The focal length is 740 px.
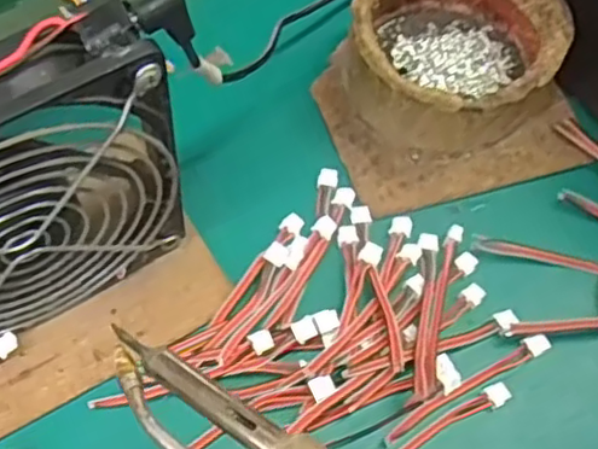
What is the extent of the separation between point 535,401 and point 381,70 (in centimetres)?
14.1

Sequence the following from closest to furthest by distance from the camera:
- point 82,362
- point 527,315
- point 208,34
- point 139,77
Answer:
point 139,77 → point 82,362 → point 527,315 → point 208,34

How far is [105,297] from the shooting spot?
0.291 metres

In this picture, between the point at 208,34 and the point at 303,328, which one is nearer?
the point at 303,328

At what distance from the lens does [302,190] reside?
32.3cm

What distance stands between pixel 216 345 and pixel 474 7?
201 millimetres

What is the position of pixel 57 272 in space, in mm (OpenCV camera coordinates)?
(-87, 17, 258)

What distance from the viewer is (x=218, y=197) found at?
12.54 inches

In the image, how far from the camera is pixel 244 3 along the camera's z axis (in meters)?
0.375

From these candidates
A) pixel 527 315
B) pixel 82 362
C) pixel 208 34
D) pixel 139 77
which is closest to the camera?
pixel 139 77

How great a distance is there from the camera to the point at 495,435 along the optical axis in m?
0.285

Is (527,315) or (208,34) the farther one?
(208,34)

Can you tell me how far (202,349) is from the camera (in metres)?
0.281

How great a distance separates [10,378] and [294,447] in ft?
0.517

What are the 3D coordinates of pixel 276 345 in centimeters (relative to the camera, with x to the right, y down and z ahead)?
(-0.9, 4.7, 28.4)

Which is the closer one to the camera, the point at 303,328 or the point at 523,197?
the point at 303,328

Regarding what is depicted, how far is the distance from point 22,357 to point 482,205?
7.94 inches

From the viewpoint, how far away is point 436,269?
0.308 m

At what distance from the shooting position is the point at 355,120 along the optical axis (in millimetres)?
339

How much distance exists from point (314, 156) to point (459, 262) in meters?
0.076

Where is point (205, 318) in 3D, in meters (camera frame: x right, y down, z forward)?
(-0.037, 0.038, 0.292)

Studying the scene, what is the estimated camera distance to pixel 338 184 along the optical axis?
32.8 centimetres
